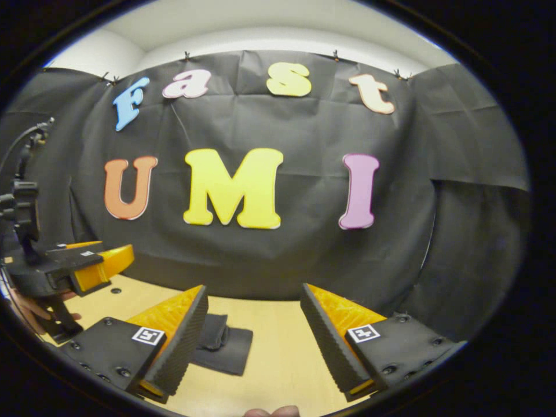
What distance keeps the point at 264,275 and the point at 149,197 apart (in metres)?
0.56

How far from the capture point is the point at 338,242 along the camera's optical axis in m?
0.67

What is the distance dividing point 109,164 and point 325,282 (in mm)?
1088

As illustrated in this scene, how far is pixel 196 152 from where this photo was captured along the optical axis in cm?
60.6

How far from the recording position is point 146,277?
2.046 feet

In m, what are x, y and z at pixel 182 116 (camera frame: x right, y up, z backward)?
(-0.372, 0.431, -0.592)

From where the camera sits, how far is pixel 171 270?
2.049 ft

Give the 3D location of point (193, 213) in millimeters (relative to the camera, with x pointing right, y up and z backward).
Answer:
(-297, -19, -608)

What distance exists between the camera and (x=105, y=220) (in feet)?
1.76

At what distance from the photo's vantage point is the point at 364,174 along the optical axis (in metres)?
0.66

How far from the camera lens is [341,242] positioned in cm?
67.0

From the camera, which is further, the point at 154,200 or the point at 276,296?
the point at 276,296

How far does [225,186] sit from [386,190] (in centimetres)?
64.1

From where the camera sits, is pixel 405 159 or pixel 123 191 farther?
pixel 405 159

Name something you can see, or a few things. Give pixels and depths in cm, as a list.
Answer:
- jeans (223, 345): 36.4 cm

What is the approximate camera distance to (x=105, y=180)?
52.5cm

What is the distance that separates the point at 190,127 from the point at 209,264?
1.988 feet

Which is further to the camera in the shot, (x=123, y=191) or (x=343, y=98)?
(x=343, y=98)
